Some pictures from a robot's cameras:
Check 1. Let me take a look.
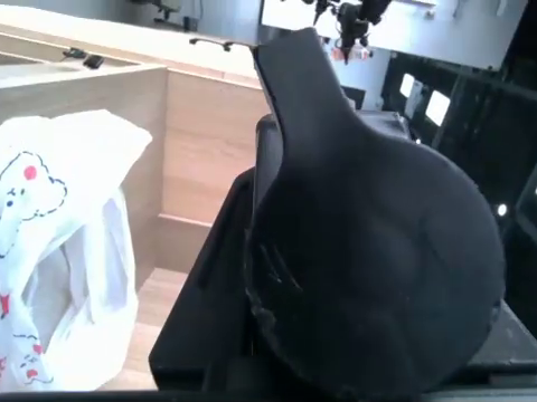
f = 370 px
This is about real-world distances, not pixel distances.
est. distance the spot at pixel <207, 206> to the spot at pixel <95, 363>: 42.7 centimeters.
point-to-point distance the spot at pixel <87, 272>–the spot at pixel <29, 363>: 15.5 centimeters.
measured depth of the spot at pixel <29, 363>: 35.3 centimeters.
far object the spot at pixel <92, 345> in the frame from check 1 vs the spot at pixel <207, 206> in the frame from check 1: The spot at pixel <207, 206> in the frame from check 1.
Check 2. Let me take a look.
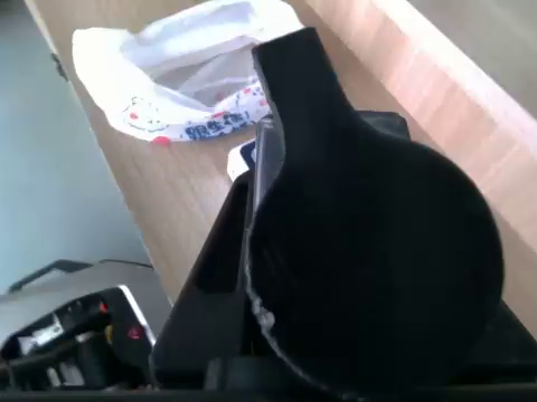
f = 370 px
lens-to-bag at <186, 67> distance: 61.3 centimeters.
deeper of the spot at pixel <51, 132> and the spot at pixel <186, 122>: The spot at pixel <51, 132>.
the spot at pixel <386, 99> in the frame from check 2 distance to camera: 60.1 centimeters.
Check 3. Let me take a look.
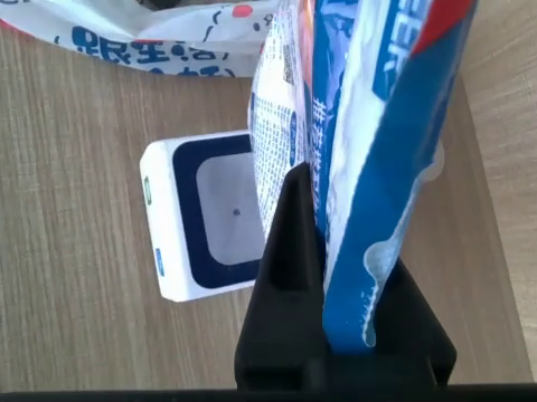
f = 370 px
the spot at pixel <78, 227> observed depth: 22.3 centimeters.
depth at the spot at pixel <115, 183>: 23.3 centimeters.
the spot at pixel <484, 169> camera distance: 33.1 centimeters.
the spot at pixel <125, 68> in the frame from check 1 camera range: 58.0 centimeters.
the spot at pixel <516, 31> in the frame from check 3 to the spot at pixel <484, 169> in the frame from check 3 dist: 11.8 centimeters.
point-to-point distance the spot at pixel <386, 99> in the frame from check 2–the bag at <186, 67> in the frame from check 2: 33.7 centimeters.
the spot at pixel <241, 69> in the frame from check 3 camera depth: 26.9 centimeters.
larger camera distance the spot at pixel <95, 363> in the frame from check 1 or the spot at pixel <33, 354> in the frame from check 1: The spot at pixel <95, 363> in the frame from check 1.
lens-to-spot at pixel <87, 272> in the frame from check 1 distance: 49.6 centimeters.
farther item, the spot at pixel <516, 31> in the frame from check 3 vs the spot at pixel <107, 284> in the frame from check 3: The spot at pixel <516, 31> in the frame from check 3.
